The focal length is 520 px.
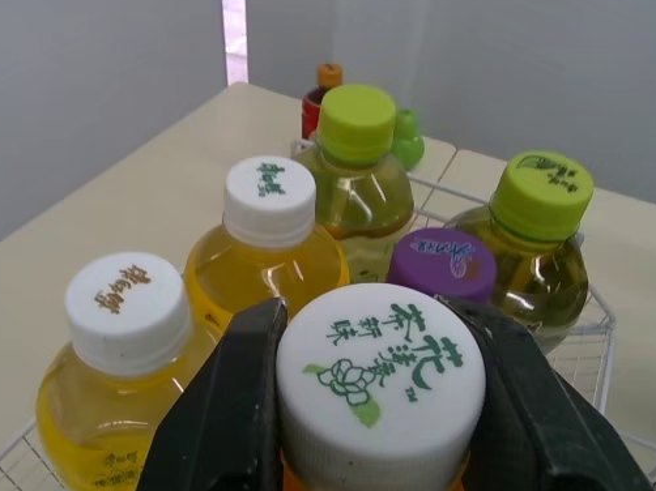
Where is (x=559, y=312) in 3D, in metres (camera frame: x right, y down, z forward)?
(0.092, 0.027, 0.205)

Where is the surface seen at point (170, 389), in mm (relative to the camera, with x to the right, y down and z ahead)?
(-44, 41, 142)

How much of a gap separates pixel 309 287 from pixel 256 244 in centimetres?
2.7

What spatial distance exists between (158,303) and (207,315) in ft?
0.163

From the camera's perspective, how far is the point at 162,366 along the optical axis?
13.4 cm

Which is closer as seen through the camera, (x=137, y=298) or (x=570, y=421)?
(x=570, y=421)

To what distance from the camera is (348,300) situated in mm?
83

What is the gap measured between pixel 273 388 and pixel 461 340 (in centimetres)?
2.9

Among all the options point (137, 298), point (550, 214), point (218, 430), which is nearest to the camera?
point (218, 430)

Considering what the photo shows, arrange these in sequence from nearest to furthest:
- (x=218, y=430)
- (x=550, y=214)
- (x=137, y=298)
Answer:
(x=218, y=430), (x=137, y=298), (x=550, y=214)

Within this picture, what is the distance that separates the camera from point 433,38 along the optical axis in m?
0.931

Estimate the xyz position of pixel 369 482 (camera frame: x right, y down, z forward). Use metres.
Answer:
(0.006, 0.032, 0.067)

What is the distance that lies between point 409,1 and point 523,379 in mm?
953

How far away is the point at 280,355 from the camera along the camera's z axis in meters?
0.076

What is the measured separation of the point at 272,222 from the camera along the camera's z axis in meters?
0.162

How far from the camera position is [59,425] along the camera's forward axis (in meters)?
0.143

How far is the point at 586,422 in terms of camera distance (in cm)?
6.2

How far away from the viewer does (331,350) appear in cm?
7.5

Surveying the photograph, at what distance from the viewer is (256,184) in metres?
0.165

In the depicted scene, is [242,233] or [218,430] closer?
[218,430]

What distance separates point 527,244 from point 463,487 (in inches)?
5.28

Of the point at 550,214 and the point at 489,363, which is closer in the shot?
the point at 489,363

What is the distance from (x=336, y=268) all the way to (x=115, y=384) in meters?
0.088
